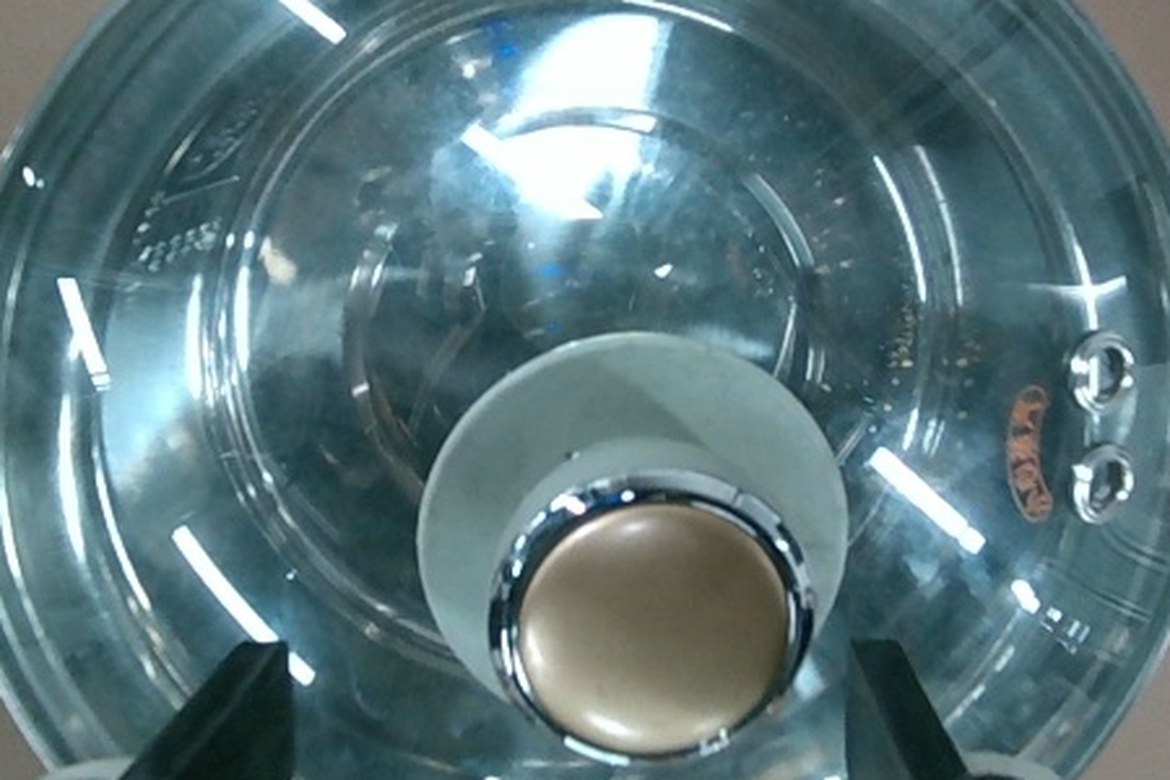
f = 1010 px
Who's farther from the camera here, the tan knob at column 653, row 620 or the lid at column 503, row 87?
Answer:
lid
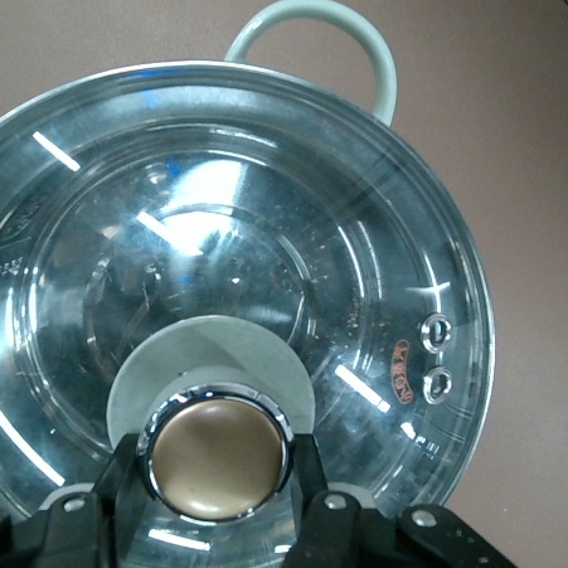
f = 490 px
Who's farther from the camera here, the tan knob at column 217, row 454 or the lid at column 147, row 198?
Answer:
lid
